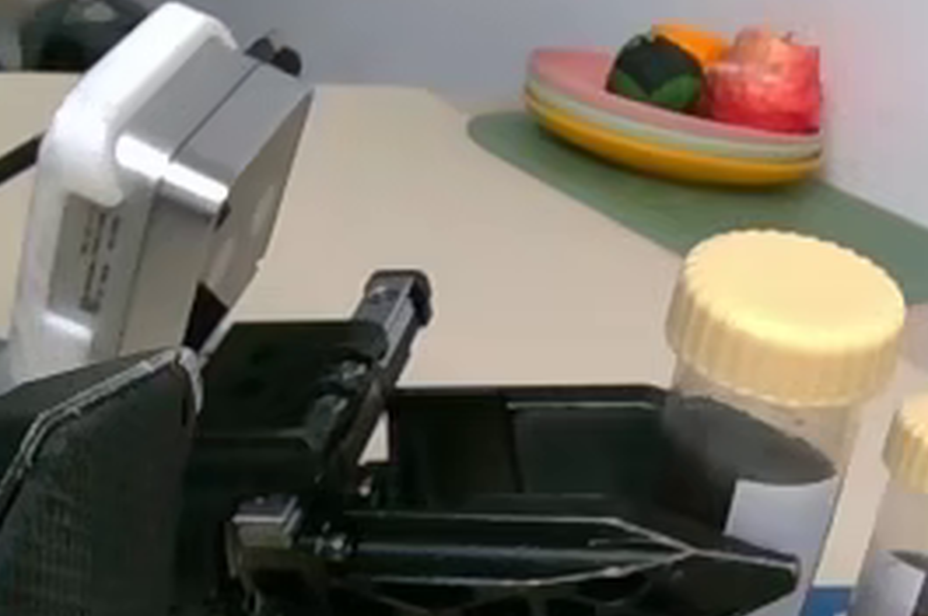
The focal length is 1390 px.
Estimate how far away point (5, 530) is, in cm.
7.2
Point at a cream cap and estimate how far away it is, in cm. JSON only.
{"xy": [793, 320], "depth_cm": 21.0}
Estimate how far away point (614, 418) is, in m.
0.253
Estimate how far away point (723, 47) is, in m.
0.911
